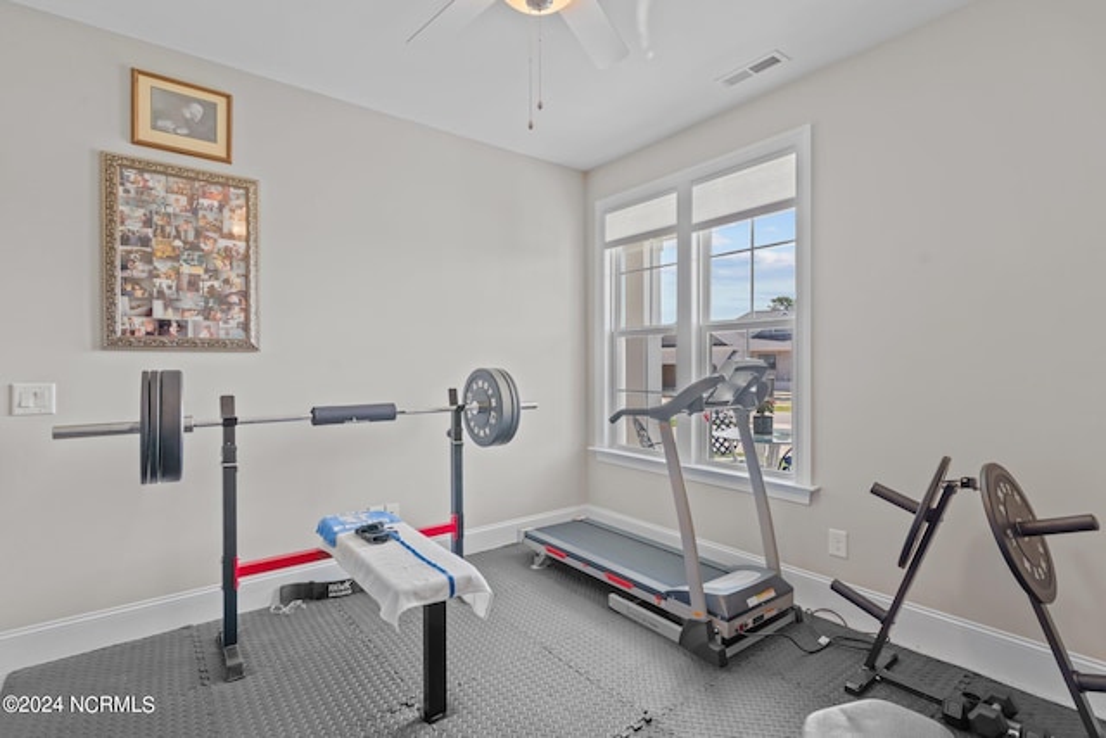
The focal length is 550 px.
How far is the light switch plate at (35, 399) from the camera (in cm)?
234.6
